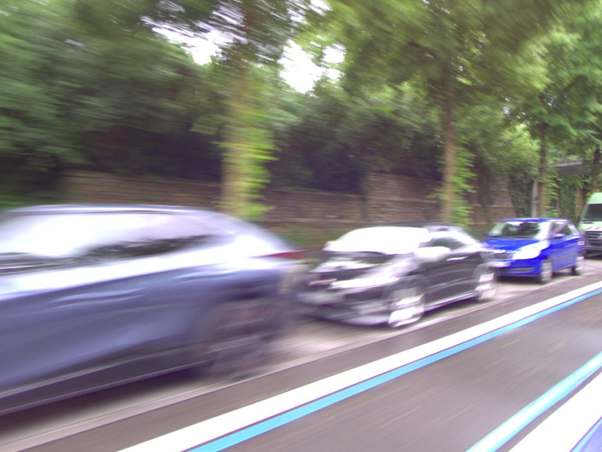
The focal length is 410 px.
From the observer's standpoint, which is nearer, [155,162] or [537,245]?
[537,245]

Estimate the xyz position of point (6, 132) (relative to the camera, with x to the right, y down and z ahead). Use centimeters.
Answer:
(-704, -216, 958)

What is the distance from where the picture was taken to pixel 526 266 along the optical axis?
942 cm

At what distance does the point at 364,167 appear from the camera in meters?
18.1

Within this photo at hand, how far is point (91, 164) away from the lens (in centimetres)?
1189

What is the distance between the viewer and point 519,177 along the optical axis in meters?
30.1

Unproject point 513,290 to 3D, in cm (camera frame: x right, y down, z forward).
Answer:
(433, 126, 858)

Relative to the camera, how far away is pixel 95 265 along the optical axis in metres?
3.03

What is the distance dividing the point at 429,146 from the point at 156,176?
14.6 metres

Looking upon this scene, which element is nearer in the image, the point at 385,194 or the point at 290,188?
the point at 290,188

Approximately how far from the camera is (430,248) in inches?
237

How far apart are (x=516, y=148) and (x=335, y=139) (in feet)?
43.0

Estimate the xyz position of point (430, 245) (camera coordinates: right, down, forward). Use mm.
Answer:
(2206, 317, 7112)

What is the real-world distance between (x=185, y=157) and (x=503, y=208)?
2238 cm

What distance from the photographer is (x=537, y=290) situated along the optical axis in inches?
339

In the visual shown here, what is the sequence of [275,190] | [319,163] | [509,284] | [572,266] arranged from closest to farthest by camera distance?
[509,284] < [572,266] < [275,190] < [319,163]

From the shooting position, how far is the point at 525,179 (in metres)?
30.9

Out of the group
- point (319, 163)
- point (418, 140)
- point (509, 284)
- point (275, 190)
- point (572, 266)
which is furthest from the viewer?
point (418, 140)

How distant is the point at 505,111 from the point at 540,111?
1579 millimetres

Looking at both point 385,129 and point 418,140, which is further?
point 418,140

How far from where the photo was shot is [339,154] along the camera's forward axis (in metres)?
18.2

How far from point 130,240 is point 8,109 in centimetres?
1003

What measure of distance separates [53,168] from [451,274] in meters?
12.4
